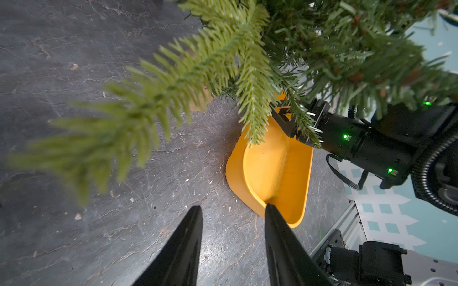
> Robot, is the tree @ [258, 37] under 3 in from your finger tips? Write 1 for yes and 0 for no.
0
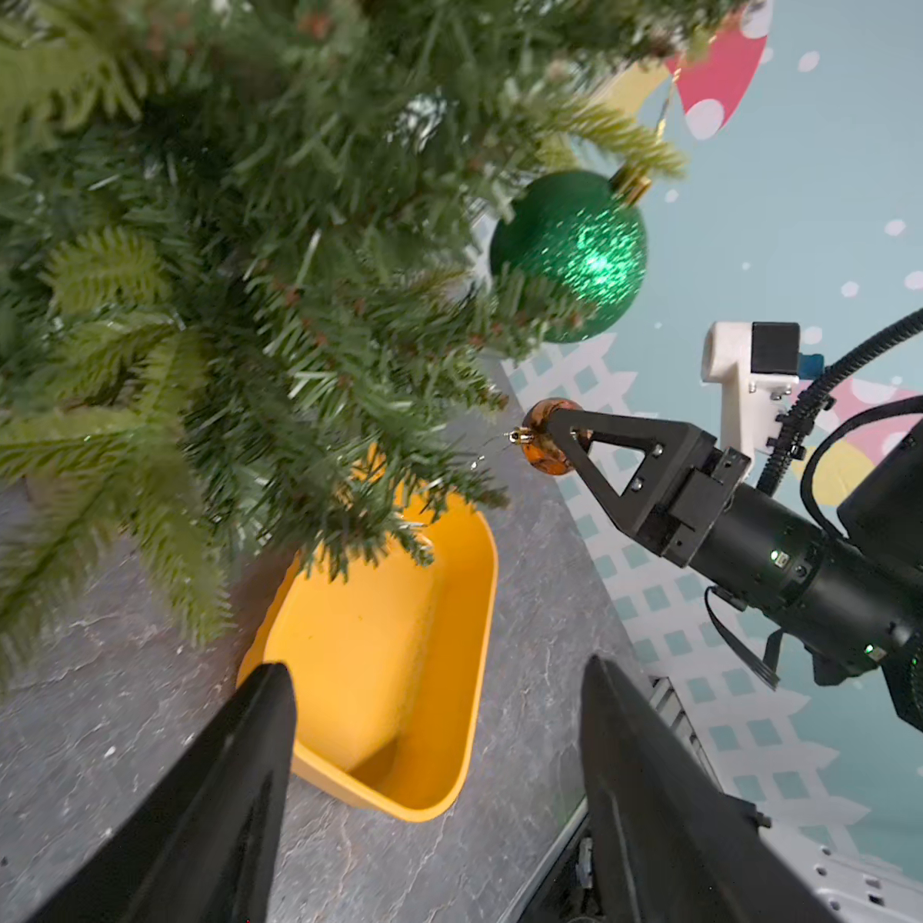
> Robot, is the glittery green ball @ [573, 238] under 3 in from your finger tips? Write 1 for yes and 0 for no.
0
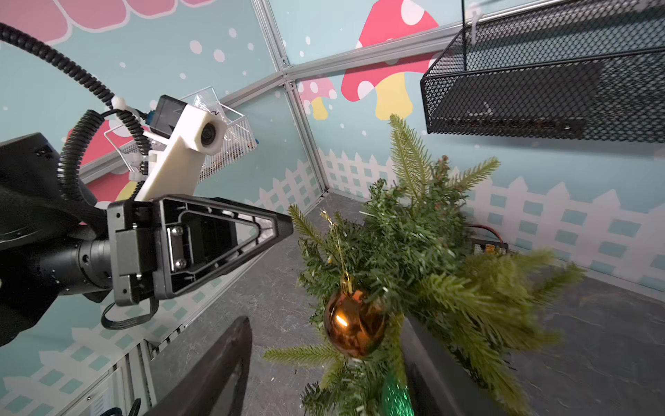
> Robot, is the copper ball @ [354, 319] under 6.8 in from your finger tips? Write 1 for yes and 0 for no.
1
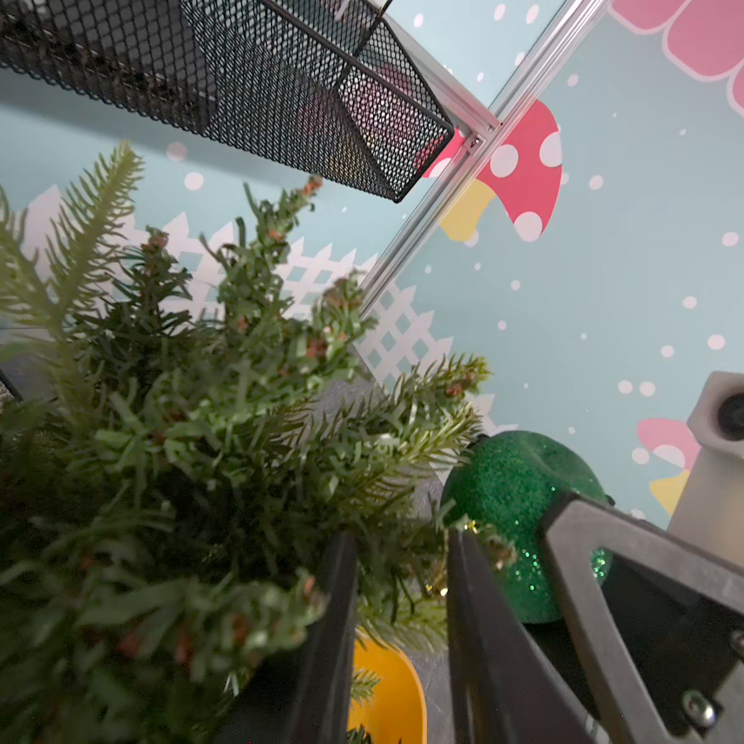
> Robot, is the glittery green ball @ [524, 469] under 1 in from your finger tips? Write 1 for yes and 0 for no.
0
